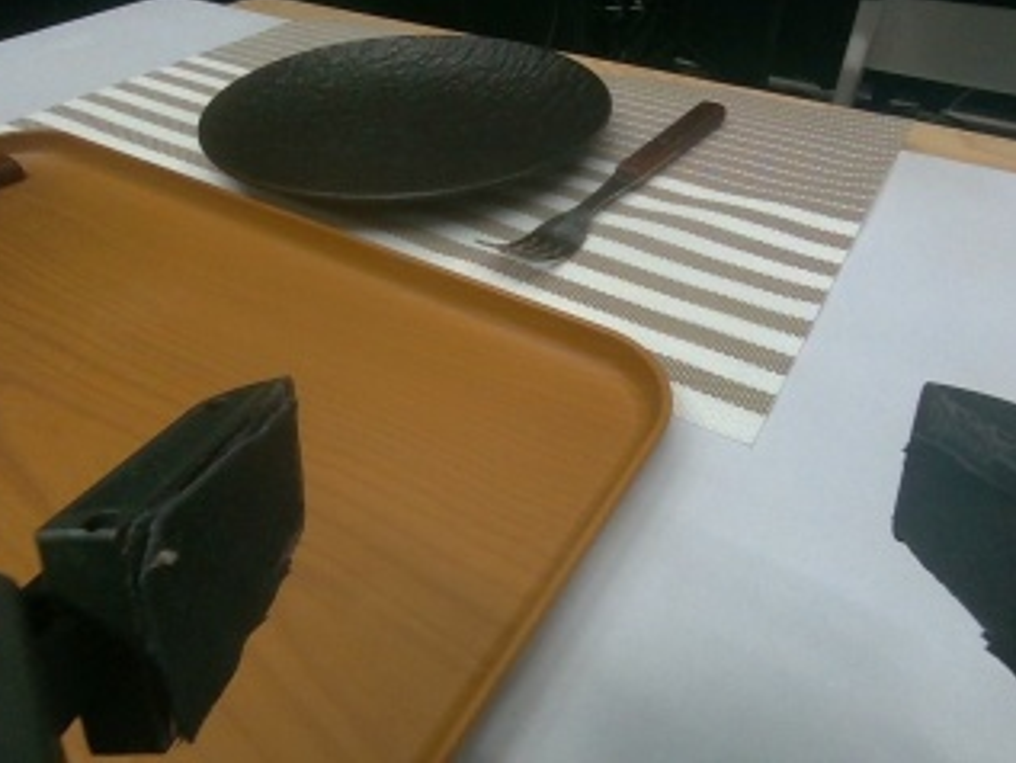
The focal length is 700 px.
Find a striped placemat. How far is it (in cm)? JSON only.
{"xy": [700, 274], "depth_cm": 28.4}
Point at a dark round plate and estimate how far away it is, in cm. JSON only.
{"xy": [402, 117], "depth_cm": 38.2}
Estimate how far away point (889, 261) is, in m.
0.290
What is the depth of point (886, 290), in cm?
27.5
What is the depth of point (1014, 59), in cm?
139.9
